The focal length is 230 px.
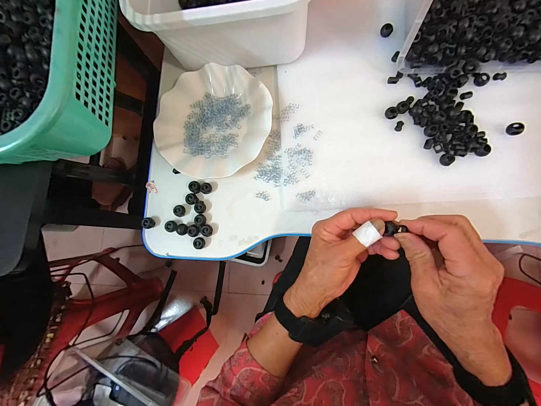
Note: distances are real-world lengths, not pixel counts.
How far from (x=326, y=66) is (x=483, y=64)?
22.4 centimetres

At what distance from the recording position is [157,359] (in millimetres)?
655

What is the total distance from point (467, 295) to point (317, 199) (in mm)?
197

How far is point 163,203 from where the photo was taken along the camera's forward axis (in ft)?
1.23

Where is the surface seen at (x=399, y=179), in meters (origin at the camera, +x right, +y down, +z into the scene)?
(0.188, -0.034, 0.337)

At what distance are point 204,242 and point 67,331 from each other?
0.60 meters

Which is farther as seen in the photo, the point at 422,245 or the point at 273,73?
the point at 273,73

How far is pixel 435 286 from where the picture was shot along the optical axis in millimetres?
217

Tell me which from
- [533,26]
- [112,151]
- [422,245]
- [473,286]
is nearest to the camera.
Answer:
[473,286]

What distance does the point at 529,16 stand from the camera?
324 millimetres

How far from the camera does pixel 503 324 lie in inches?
28.31

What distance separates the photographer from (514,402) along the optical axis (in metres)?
0.21

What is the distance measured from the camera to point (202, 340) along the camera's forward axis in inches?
33.92

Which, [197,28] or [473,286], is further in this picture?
[197,28]

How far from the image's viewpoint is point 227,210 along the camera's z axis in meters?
0.36

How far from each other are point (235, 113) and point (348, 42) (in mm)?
218

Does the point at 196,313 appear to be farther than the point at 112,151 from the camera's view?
No

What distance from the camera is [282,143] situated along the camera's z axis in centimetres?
36.4

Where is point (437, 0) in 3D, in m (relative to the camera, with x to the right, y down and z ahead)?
(0.241, -0.292, 0.334)

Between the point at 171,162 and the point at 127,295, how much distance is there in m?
0.73

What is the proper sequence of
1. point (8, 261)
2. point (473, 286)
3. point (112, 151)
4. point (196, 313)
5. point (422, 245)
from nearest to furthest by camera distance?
1. point (473, 286)
2. point (422, 245)
3. point (8, 261)
4. point (196, 313)
5. point (112, 151)

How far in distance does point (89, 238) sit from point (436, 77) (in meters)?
1.32

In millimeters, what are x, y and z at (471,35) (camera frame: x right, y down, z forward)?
(276, -230, 318)
